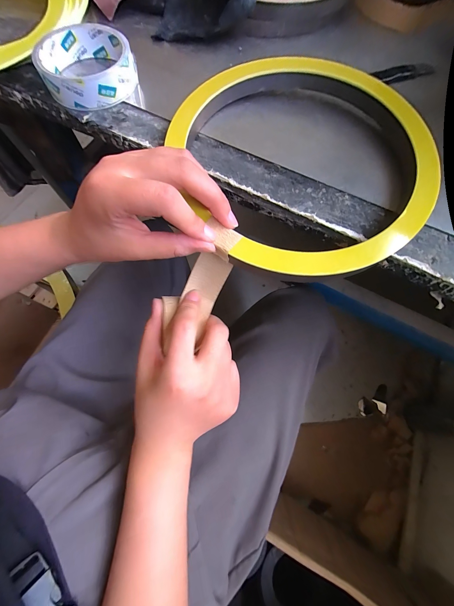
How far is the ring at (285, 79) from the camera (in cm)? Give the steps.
Edges: (164, 145), (436, 145)
Real span: about 23.5 cm
Span in the image = 436 - 164 = 272 px
Focal length: about 250 px
Distance = focal length * real span / span in the image = 250 * 23.5 / 272 = 21.6 cm
